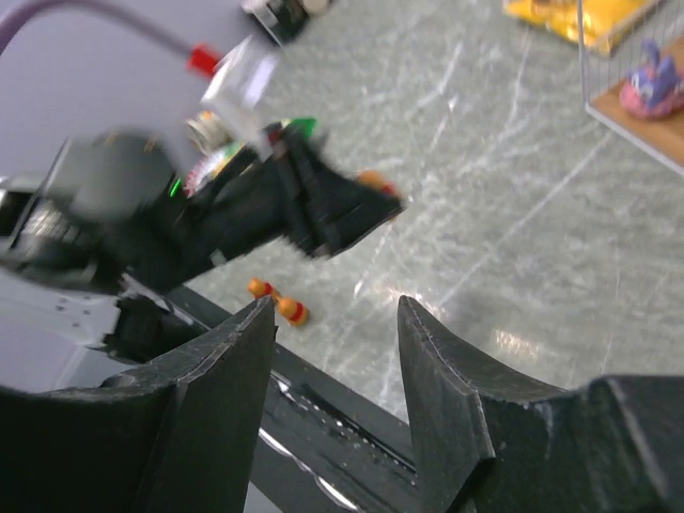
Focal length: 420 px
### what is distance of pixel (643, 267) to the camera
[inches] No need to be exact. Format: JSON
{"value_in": 16}

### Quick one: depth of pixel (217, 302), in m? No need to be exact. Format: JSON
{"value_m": 0.68}

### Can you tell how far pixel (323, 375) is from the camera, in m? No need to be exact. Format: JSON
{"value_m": 0.53}

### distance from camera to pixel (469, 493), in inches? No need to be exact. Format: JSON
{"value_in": 3}

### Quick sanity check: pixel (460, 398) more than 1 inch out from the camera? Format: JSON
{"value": true}

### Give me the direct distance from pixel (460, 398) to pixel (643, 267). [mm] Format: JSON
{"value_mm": 426}

